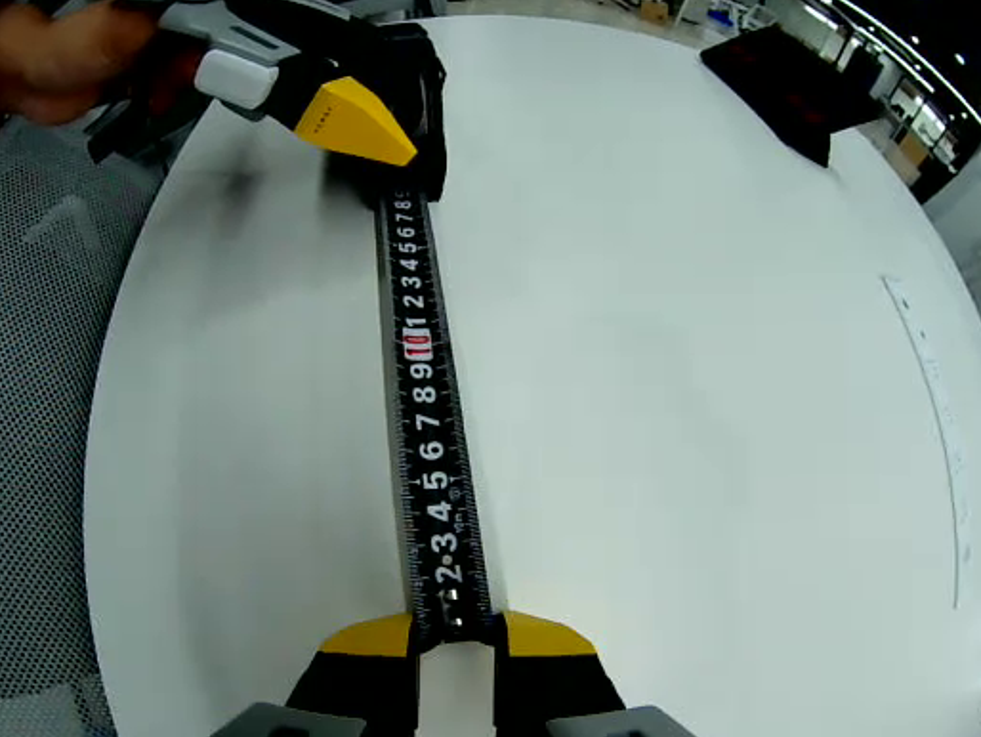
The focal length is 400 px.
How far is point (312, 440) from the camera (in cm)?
14.4
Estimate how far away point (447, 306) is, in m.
0.160
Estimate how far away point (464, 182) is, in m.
0.185
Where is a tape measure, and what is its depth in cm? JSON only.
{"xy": [436, 491], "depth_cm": 11.9}
